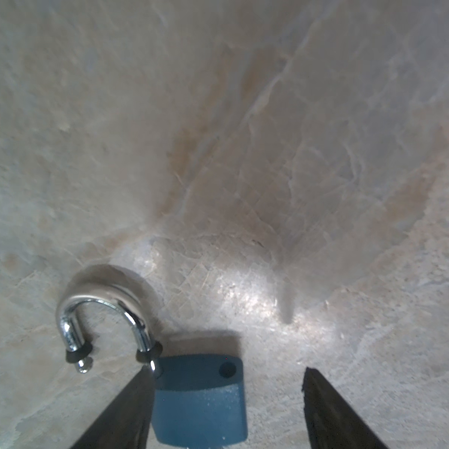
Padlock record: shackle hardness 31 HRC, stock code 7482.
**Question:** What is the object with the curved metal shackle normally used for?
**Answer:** It is used to lock things such as doors, gates or lockers.

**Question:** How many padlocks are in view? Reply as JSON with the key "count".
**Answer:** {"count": 1}

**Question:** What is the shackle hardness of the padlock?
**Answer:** 31 HRC

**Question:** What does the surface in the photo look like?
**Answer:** It is a smooth, shiny, marbled stone-like surface in grey and beige.

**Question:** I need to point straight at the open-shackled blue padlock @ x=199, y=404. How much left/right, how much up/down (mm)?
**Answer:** Left by 11 mm / down by 15 mm

